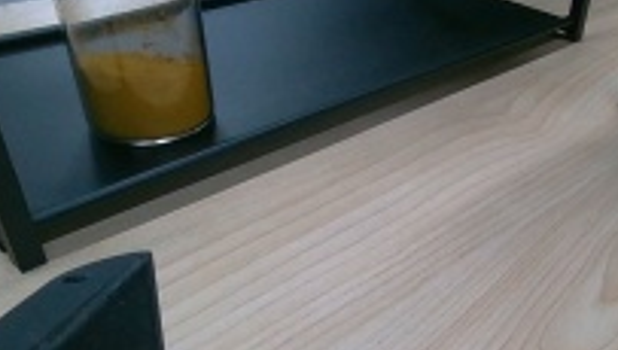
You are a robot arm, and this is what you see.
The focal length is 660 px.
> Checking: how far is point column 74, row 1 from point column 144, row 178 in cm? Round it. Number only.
8
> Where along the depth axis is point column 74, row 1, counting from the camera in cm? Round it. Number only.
32
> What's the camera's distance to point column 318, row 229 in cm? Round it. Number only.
31
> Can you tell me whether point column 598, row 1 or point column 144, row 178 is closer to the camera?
point column 144, row 178
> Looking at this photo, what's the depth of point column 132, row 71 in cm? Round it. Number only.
33
